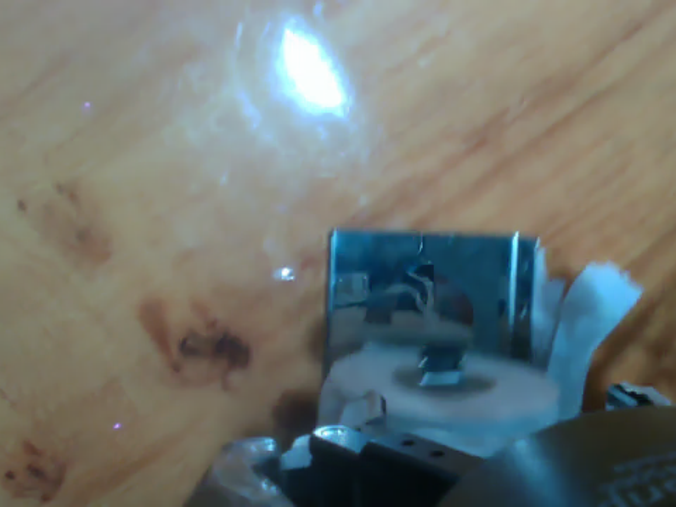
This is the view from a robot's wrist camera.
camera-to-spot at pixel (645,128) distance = 316 millimetres
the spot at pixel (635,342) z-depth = 326 millimetres
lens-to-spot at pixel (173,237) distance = 313 millimetres
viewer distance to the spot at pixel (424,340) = 315 millimetres
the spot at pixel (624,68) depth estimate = 313 millimetres
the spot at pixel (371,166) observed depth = 313 millimetres
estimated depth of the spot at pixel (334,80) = 309 millimetres
